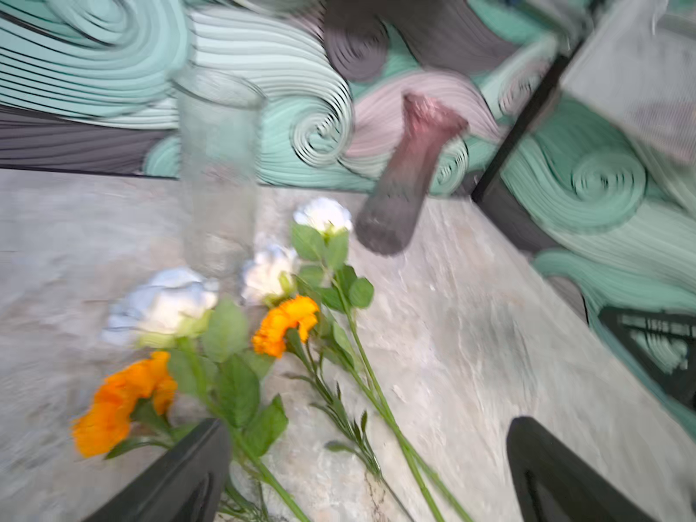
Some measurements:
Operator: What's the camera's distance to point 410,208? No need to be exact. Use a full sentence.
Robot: Point 410,208 lies at roughly 18 inches from the camera.
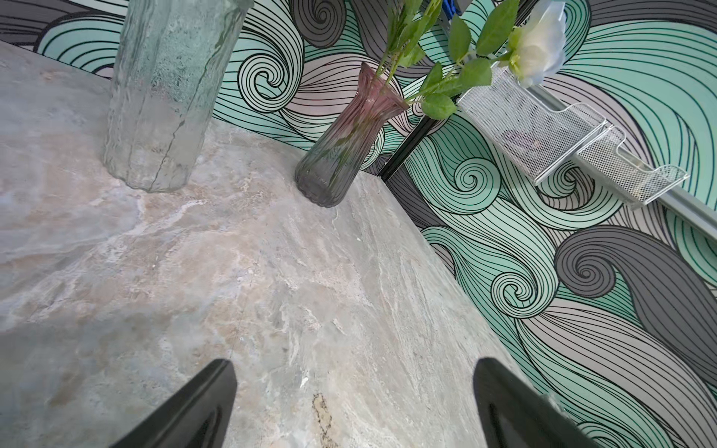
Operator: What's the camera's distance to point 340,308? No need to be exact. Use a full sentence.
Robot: Point 340,308 lies at roughly 14 inches from the camera.
